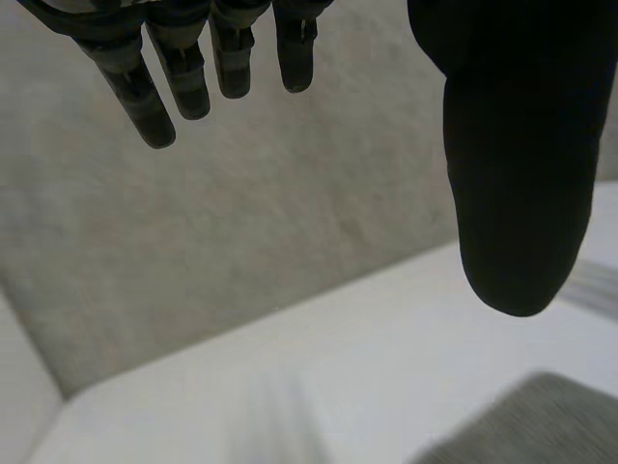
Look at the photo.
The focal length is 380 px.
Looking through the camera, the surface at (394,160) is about 73.0 cm away.
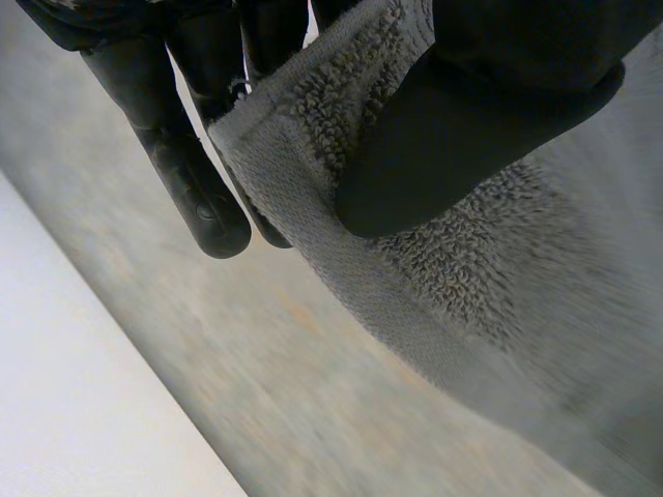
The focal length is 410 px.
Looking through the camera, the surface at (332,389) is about 63.1 cm away.
